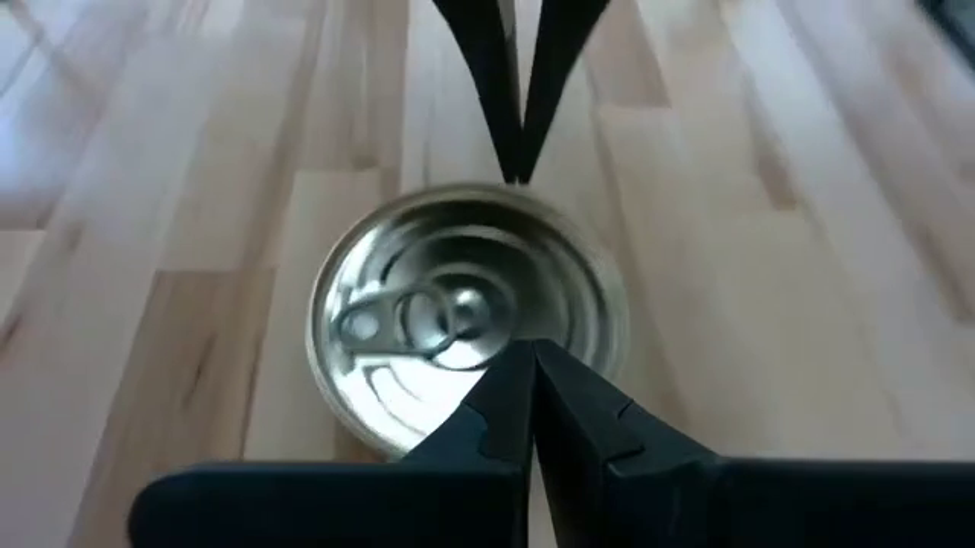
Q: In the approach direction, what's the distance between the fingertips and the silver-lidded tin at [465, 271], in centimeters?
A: 3.6
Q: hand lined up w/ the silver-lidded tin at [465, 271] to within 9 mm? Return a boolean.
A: False
